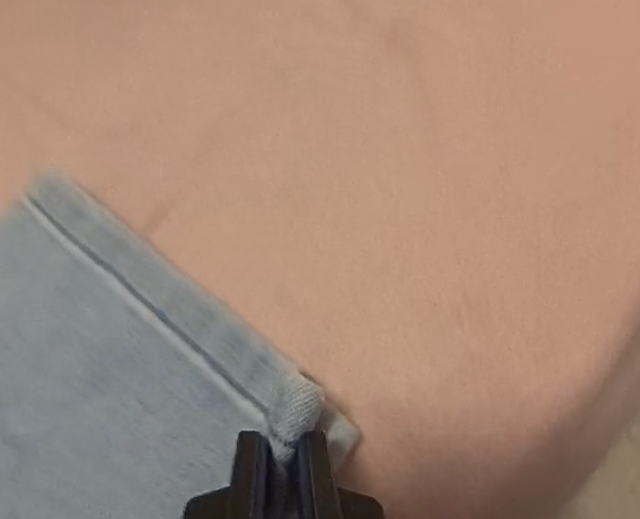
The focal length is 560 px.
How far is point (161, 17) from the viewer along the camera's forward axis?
0.23m

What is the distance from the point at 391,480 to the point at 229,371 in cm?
4.1

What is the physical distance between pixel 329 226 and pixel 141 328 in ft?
0.17

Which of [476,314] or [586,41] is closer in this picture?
[476,314]

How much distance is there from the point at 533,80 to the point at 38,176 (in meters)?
0.17

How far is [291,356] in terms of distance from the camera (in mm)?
116

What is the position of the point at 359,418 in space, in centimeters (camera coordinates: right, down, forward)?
(0.8, 3.1, 10.6)

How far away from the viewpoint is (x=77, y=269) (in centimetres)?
14.7

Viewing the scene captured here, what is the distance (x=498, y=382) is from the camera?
10.6 cm

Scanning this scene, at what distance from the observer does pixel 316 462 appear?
0.10m

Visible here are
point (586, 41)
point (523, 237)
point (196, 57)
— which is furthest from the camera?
point (196, 57)

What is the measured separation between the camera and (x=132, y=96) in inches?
7.67

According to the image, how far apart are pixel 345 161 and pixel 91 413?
0.09 meters

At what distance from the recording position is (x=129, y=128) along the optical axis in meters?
0.18

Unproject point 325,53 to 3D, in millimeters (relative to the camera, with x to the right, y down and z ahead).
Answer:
(2, -68, 178)

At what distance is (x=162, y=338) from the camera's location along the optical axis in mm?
126

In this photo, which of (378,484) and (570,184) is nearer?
(378,484)

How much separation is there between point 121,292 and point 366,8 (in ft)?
0.43

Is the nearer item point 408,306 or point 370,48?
point 408,306

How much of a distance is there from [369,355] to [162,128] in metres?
0.11

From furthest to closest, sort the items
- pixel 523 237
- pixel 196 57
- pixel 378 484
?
pixel 196 57 > pixel 523 237 > pixel 378 484

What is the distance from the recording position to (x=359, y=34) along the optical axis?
0.18 metres

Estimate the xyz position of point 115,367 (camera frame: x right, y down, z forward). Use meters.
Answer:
(-0.048, 0.025, 0.125)
